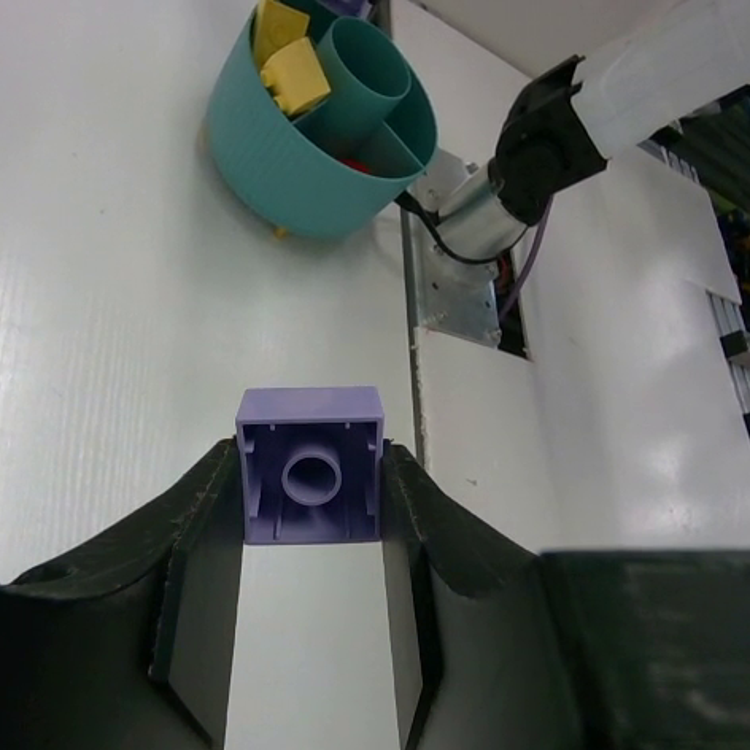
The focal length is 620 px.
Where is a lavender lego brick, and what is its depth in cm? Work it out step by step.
Position in the image: (310, 440)
Edge pixels: (309, 388), (309, 542)
Size in the image = 542 − 388 = 154 px
True size ≈ 3.6 cm
Distance = focal length × true size / size in the image = 620 × 3.6 / 154 = 14.5 cm
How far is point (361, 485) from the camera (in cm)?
14.2
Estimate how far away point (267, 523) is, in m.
0.14
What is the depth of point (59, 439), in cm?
32.2
